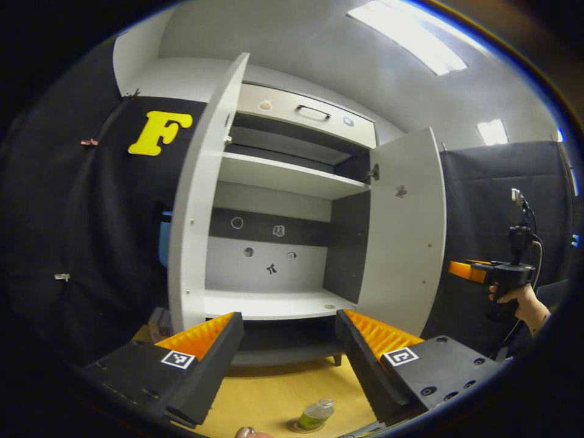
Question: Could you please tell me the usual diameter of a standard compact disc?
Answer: About 12 centimetres.

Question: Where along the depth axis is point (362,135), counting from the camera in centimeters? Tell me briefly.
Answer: About 61.0cm from the camera.

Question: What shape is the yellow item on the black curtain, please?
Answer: The letter F.

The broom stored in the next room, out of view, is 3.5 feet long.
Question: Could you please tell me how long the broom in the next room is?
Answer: The broom is 3.5 feet long.

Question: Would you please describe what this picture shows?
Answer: A fisheye view shows a gripper with orange fingers in front of a white and grey cabinet, with black curtains around it and a hand holding another gripper at the right.

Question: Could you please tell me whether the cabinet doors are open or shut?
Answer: They are open.

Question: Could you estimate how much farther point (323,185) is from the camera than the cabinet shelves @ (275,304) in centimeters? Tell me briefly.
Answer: Looks like 8.8cm.

